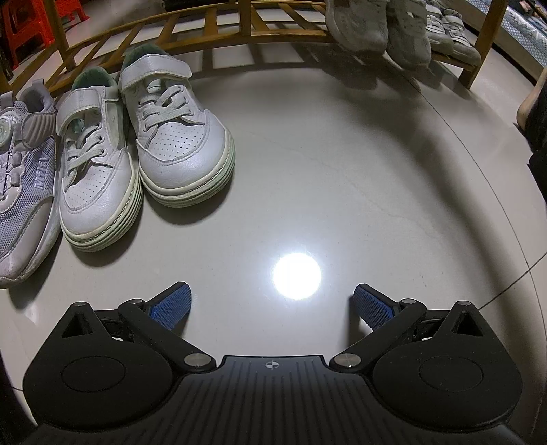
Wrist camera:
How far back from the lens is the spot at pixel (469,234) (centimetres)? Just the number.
18.0
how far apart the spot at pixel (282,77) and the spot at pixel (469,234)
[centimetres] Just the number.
26.4
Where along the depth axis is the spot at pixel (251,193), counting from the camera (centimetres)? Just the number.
19.2
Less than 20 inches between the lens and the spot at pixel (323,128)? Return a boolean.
true
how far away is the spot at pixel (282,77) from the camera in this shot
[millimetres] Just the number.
272
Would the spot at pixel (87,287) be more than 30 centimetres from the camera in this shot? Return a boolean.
false
